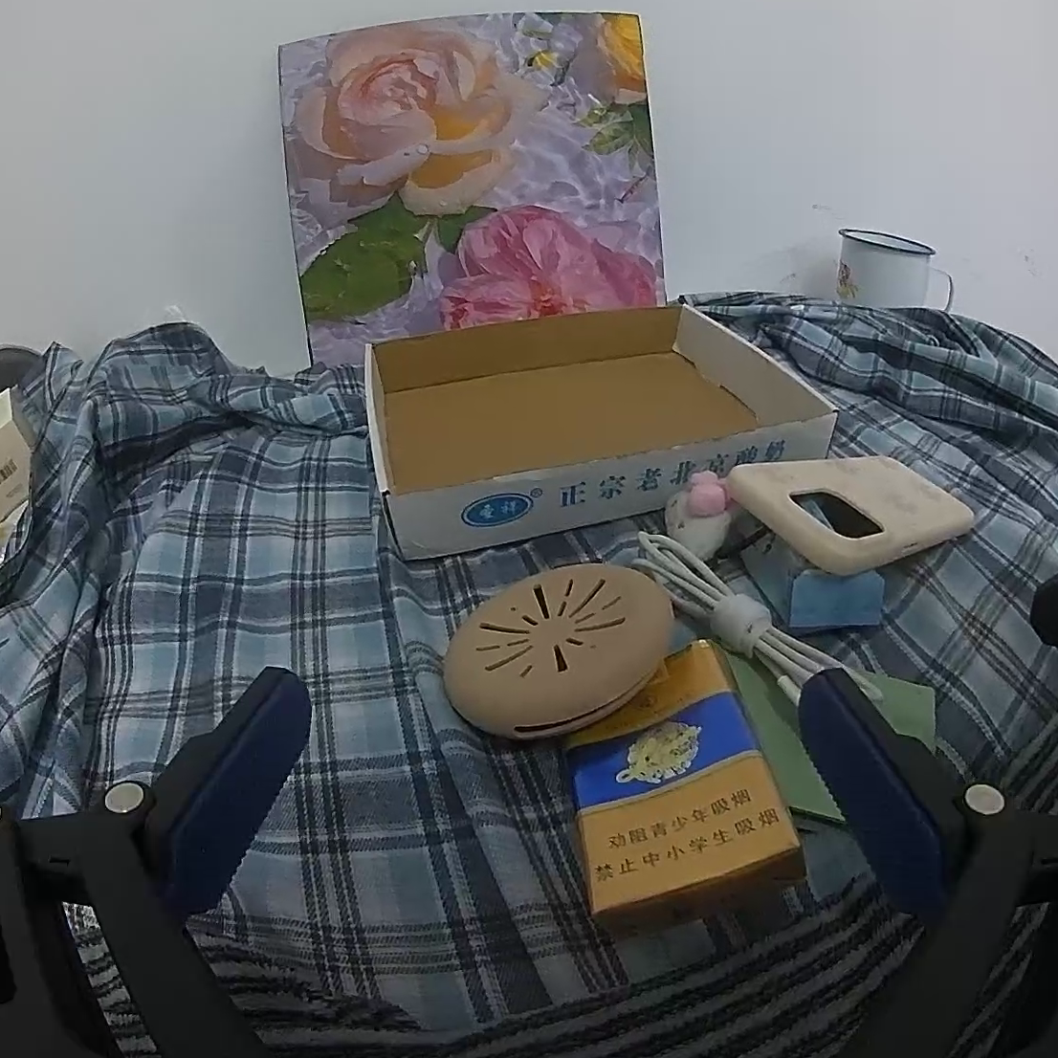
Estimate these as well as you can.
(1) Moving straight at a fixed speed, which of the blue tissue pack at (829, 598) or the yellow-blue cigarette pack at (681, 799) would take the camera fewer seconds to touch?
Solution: The yellow-blue cigarette pack
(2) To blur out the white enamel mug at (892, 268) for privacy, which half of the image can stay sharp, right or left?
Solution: Left
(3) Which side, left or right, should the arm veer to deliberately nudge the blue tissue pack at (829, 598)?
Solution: Right
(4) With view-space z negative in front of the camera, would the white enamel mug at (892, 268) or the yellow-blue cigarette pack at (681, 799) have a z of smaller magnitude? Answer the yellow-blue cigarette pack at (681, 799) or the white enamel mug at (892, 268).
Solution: The yellow-blue cigarette pack
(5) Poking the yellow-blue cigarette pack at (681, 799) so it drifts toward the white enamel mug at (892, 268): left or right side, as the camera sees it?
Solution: Left
